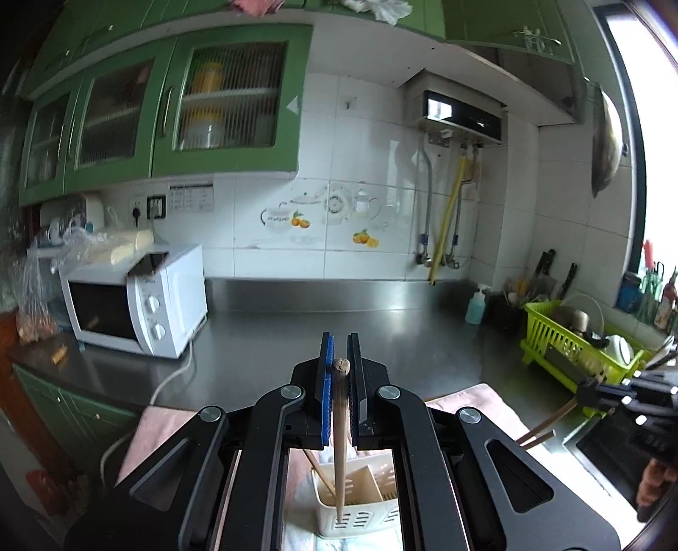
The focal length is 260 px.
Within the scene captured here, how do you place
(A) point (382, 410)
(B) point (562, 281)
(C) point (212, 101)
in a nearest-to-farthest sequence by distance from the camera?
(A) point (382, 410), (C) point (212, 101), (B) point (562, 281)

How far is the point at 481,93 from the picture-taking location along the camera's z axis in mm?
678

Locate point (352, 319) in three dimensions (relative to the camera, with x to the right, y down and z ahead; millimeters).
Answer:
(39, 165, 941)

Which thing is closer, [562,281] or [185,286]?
[185,286]

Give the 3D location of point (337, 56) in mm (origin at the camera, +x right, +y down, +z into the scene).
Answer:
(-12, -674, 601)

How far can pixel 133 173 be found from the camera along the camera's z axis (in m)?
0.46

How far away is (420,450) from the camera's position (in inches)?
2.15

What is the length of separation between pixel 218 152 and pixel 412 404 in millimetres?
607

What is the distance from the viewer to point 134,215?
743 millimetres

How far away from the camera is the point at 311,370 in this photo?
9.7 centimetres

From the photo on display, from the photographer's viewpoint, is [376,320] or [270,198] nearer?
[270,198]

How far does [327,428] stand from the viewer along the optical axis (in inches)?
2.81

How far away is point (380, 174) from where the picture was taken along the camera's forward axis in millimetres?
904

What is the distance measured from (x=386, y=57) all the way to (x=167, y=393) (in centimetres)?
107.5

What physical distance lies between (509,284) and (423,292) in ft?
1.28

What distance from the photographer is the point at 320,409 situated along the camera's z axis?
75mm

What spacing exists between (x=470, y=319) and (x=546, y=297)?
1.090 ft
